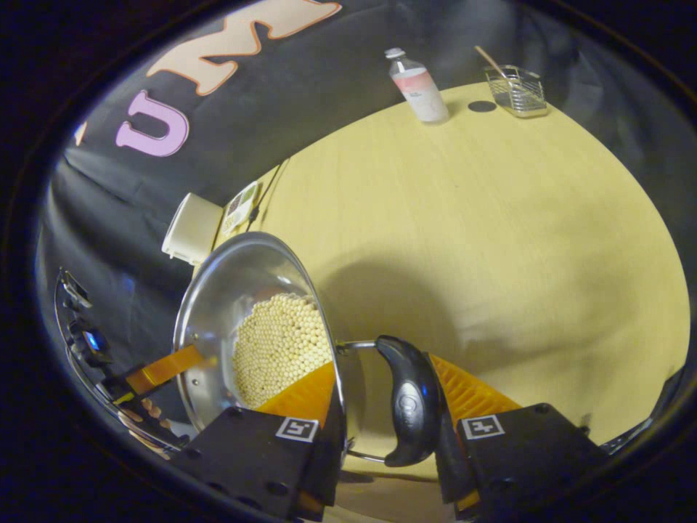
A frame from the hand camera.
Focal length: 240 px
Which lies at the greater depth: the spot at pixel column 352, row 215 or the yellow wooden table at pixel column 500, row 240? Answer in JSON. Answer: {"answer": "spot at pixel column 352, row 215"}
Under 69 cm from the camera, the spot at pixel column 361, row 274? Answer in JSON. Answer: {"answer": true}
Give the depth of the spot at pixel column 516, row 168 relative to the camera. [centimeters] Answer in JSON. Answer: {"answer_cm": 21.8}
